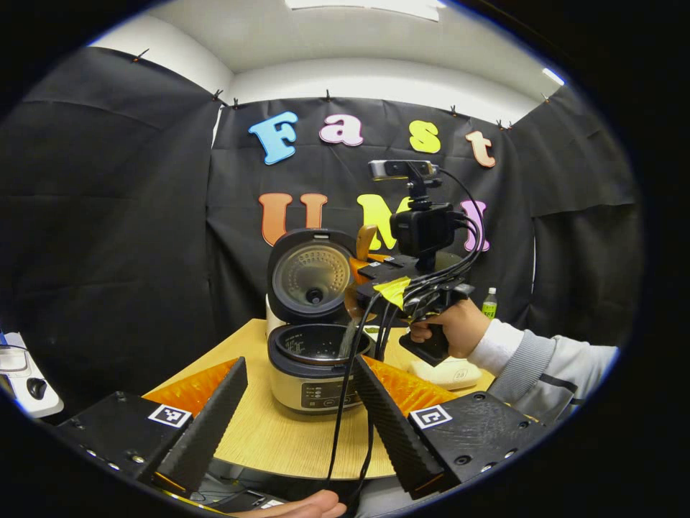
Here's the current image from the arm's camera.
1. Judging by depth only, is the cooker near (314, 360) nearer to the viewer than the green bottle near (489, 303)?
yep
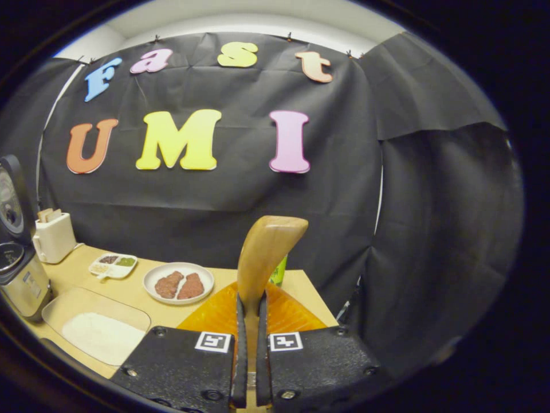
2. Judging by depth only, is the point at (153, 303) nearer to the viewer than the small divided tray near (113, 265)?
yep
